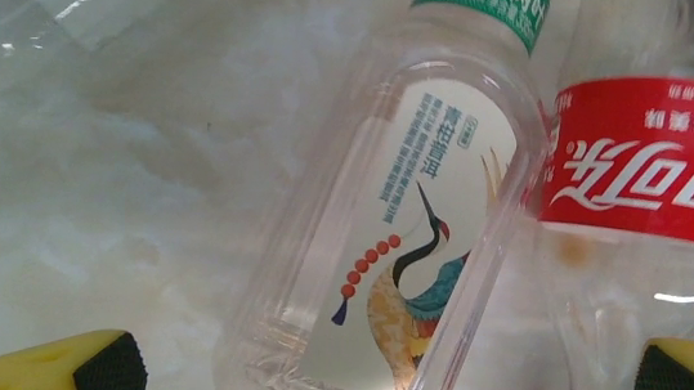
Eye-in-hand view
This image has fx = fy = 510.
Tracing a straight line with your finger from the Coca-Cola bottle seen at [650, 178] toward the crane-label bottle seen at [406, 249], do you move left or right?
Left.

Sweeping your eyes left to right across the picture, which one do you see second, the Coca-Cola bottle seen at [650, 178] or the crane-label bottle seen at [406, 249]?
The Coca-Cola bottle.

